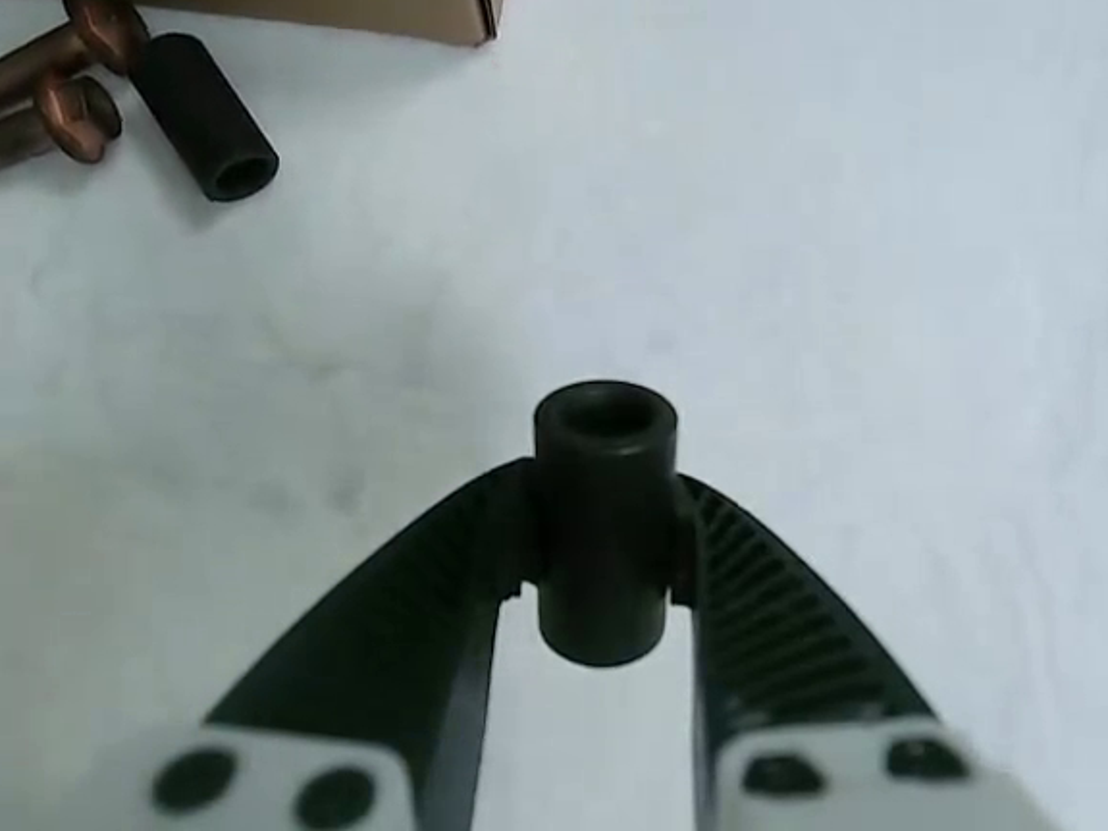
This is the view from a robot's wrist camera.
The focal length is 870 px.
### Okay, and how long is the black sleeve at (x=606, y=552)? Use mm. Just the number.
44

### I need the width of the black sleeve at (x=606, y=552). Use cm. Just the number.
2.1

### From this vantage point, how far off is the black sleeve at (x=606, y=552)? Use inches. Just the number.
4.9

